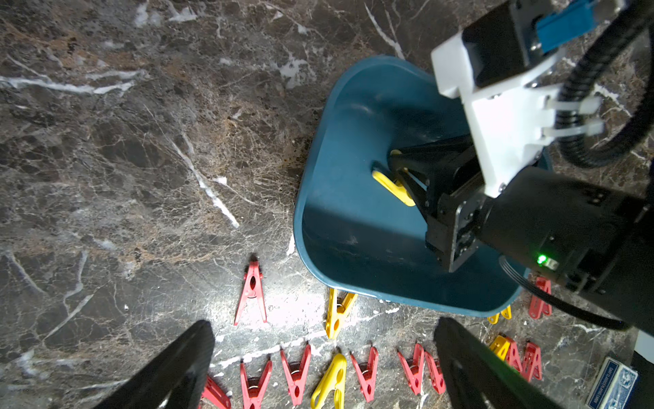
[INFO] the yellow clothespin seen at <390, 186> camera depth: 23.4 cm.
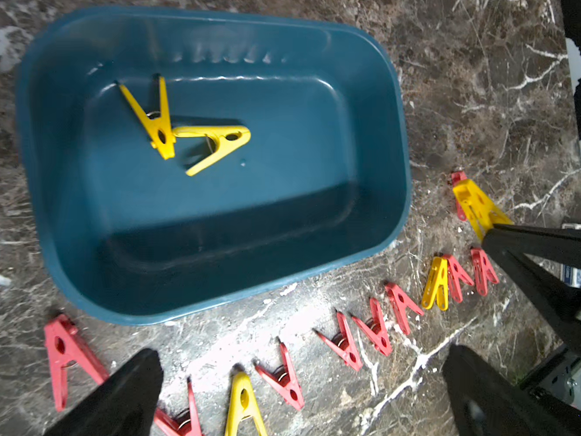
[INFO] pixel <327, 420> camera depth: 29.9 cm.
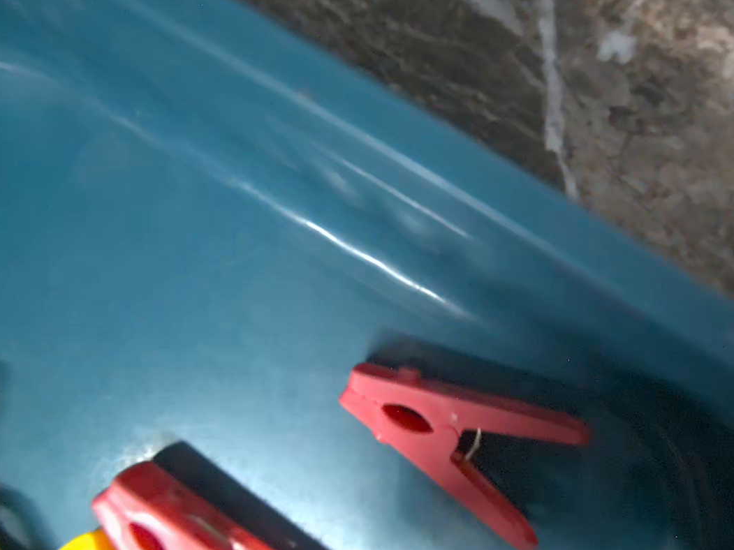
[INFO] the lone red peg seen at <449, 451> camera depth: 10.0 cm.
